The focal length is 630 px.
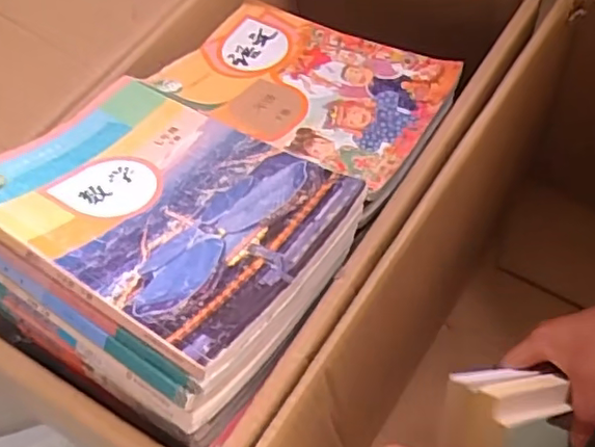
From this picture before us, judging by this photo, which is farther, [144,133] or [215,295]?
[144,133]

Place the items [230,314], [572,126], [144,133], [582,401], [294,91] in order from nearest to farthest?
[230,314] → [582,401] → [144,133] → [294,91] → [572,126]

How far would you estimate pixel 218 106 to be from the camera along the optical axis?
586mm

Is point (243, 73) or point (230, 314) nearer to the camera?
point (230, 314)

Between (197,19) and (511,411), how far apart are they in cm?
49.1

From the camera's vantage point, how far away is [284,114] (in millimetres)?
586

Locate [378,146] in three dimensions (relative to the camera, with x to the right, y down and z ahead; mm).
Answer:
(72, -68, 549)

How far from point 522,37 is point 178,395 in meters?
0.416

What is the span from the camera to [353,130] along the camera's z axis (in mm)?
564

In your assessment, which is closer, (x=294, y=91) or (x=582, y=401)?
(x=582, y=401)

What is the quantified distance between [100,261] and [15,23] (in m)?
0.322

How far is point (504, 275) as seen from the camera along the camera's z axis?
754 millimetres

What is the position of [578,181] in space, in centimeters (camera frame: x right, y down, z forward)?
(33.1, -4.9, 71.3)

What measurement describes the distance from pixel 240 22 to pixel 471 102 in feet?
0.922

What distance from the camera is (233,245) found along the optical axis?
45.3 centimetres

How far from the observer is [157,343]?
1.284ft

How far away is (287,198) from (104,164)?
0.494 ft

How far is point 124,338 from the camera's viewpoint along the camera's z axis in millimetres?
407

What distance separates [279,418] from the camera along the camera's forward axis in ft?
1.316

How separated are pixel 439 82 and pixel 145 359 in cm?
36.2

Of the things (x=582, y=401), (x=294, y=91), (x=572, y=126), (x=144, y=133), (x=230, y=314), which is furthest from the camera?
(x=572, y=126)

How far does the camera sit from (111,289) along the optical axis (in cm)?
41.7

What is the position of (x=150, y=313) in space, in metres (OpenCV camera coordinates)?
(-0.092, 0.056, 0.406)
